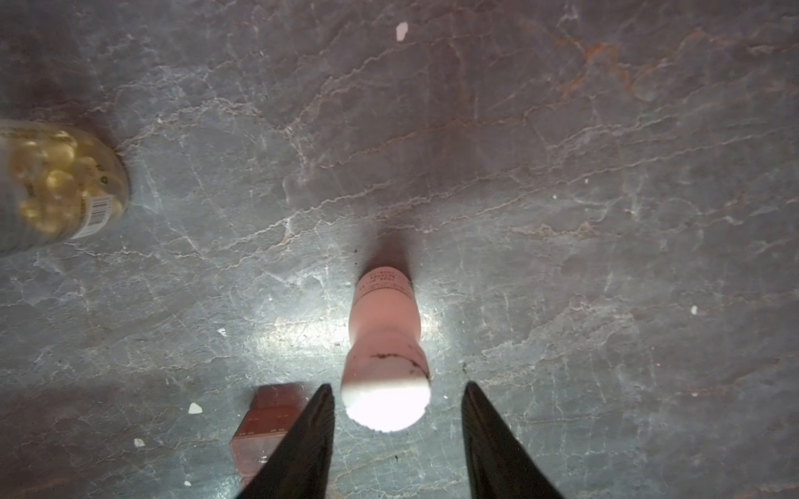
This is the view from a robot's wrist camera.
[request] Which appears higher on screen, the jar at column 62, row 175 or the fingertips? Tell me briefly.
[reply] The jar at column 62, row 175 is higher in the photo.
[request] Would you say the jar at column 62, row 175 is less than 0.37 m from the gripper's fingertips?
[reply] Yes
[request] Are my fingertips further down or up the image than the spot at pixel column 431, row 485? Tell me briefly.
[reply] In the image, the fingertips appear further up.
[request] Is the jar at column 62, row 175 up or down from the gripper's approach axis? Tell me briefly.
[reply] The gripper should go up.
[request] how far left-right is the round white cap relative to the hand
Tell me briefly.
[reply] From here, 0.003 m left.
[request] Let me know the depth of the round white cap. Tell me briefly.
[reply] Approximately 0.096 m.
